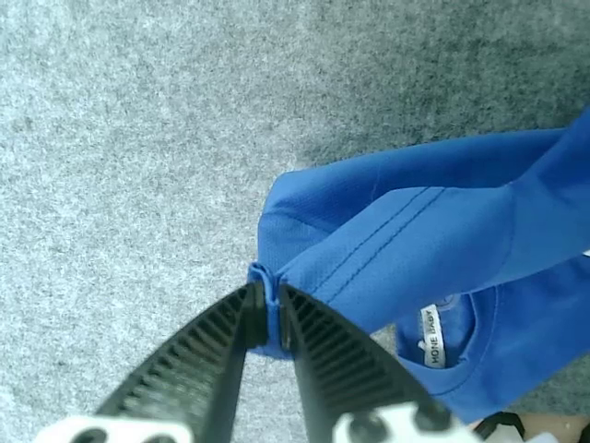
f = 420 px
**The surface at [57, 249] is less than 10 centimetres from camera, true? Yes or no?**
No

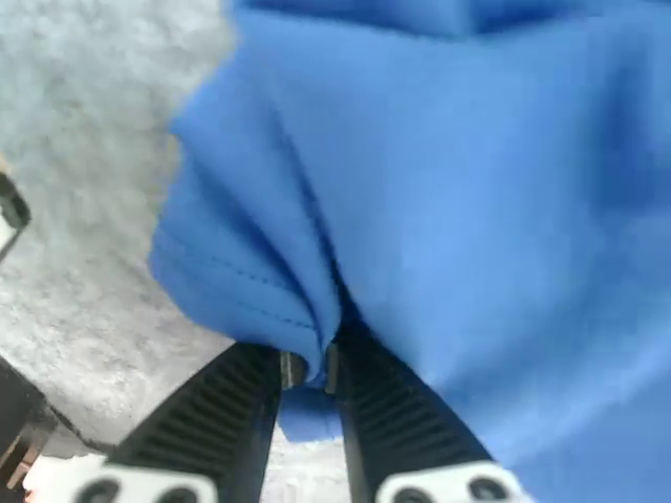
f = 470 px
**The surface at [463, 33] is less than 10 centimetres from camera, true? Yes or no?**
Yes

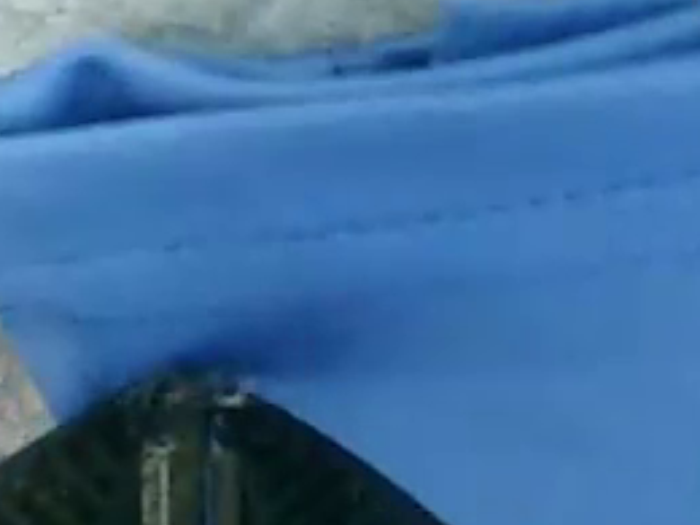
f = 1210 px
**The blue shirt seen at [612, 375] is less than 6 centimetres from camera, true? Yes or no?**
No

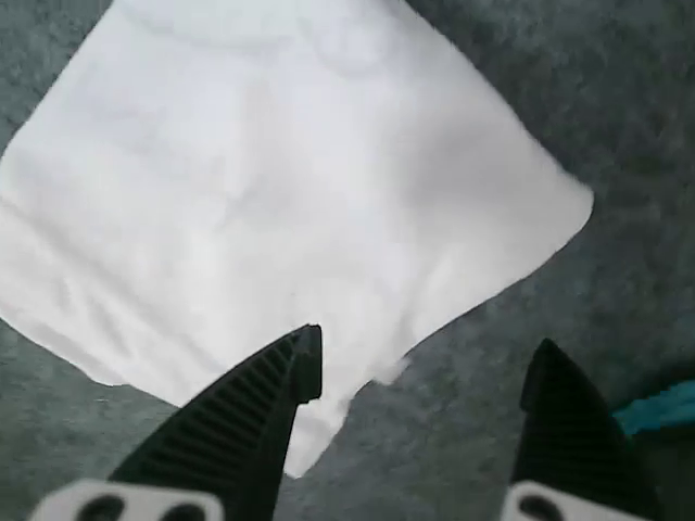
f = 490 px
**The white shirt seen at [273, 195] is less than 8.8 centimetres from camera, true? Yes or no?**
No

